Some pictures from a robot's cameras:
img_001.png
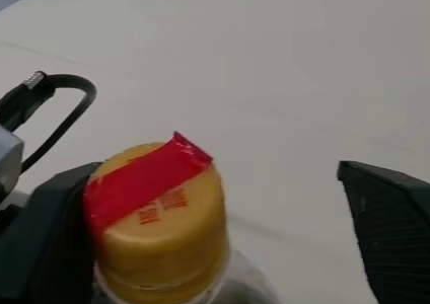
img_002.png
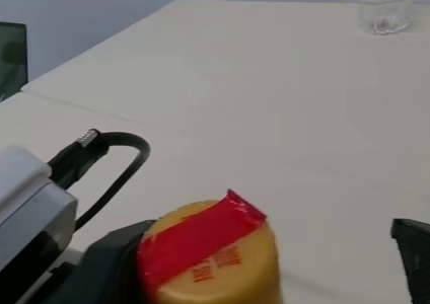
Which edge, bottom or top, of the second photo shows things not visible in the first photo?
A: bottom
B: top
B

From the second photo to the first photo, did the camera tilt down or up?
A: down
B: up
A

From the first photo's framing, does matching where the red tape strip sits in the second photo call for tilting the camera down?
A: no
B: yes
A

